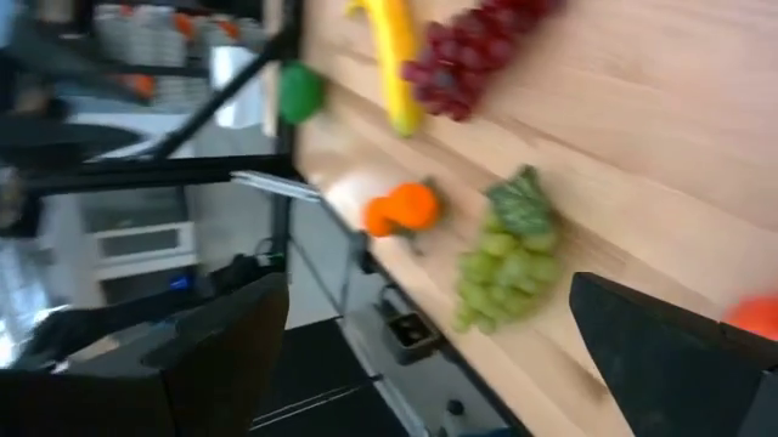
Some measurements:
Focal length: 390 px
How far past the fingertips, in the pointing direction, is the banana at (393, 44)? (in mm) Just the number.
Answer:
312
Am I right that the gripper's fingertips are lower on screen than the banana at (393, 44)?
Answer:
yes
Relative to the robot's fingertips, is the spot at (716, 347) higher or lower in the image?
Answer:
lower
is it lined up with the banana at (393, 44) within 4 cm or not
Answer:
no
